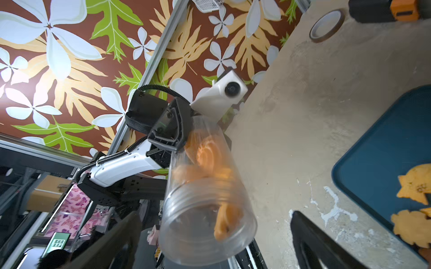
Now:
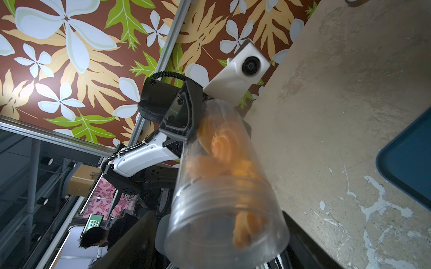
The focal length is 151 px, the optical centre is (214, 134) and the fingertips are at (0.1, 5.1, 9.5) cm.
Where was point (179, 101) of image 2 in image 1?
[168, 115]
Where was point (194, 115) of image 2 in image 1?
[183, 129]
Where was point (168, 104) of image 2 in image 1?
[156, 116]
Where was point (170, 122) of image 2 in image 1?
[159, 133]
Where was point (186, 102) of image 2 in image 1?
[176, 116]
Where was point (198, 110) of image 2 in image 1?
[186, 124]
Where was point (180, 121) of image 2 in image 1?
[169, 133]
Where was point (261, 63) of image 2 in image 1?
[240, 88]
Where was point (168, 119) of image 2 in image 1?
[157, 131]
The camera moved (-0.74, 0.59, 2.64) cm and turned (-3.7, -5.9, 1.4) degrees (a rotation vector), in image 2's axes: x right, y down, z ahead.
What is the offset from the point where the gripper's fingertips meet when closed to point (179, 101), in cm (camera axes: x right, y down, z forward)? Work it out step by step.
Match in image 1: (168, 115)
Lens distortion: small, but non-square pixels can throw off triangulation
Estimated depth ≈ 17.3 cm
Right of the camera ≈ -4.1 cm
Down from the camera ≈ -3.5 cm
Offset = (right, down, depth) − fingertips = (-4.1, -3.5, 17.3) − (0.1, 5.1, 9.5) = (-4.2, -8.6, 7.8) cm
Between the fingers? no
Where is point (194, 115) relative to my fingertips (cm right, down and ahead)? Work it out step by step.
Match in image 1: (183, 129)
Lens distortion: small, but non-square pixels can throw off triangulation
Estimated depth ≈ 13.6 cm
Right of the camera ≈ -1.8 cm
Down from the camera ≈ -1.5 cm
Offset = (right, down, depth) − fingertips = (-1.8, -1.5, 13.6) − (0.1, 5.1, 9.5) = (-1.9, -6.6, 4.1) cm
Between the fingers? no
